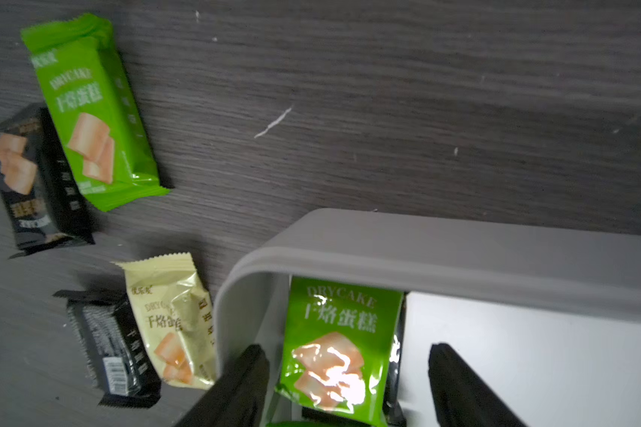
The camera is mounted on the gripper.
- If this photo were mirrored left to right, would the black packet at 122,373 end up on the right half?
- Yes
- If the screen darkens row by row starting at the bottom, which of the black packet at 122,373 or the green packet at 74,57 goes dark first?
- The black packet
